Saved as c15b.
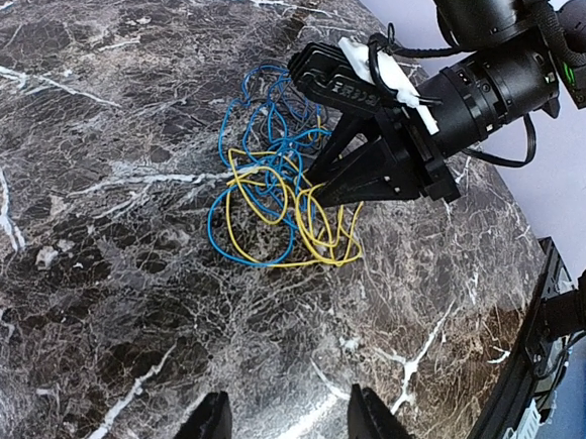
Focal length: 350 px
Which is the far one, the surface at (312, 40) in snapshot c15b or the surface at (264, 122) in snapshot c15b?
The surface at (312, 40) in snapshot c15b.
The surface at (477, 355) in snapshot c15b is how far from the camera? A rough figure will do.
About 317 millimetres.
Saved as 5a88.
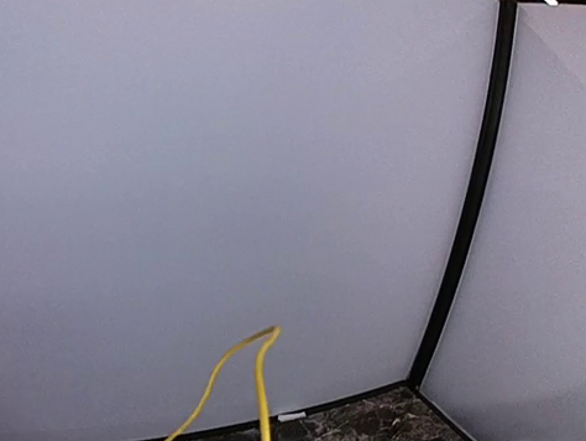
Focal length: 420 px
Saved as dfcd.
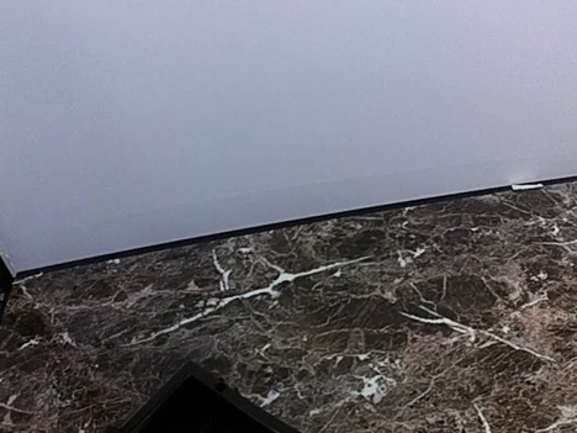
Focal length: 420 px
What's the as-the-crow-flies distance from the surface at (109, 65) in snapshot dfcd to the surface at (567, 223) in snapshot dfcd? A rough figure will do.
About 622 millimetres.
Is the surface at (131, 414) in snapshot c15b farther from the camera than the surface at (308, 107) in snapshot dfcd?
No.
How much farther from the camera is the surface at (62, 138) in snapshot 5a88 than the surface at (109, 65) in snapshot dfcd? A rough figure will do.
85 millimetres.
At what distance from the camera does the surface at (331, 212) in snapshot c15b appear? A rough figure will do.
About 299 millimetres.
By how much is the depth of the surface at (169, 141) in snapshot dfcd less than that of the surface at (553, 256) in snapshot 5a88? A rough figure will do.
275 millimetres.
